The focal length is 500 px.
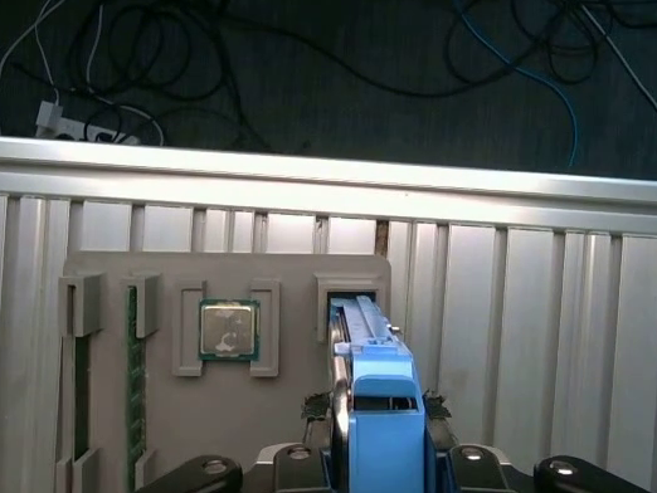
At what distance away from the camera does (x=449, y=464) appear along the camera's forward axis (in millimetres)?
114

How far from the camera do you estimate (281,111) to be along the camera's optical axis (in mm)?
1144

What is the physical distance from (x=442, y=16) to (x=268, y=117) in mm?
469

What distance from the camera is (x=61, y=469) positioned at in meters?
0.298

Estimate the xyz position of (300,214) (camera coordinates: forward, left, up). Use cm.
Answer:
(32.7, 1.8, 2.1)

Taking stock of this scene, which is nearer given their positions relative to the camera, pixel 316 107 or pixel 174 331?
pixel 174 331

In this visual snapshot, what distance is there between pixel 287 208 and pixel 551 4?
112.6 cm

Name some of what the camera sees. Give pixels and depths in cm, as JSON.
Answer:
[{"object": "grey holder", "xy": [292, 283], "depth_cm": 31.8}, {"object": "disk", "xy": [366, 341], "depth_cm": 17.0}]

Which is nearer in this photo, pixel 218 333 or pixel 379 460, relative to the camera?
pixel 379 460

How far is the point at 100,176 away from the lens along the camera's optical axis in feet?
1.059

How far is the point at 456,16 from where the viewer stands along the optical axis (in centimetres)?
113.8

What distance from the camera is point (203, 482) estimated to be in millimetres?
102

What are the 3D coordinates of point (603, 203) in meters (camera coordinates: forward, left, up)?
(0.328, -0.185, 0.029)

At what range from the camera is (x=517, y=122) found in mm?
1152

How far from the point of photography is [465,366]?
0.330 m

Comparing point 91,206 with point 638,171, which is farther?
point 638,171

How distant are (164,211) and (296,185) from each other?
0.087 m

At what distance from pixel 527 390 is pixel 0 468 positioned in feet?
1.139
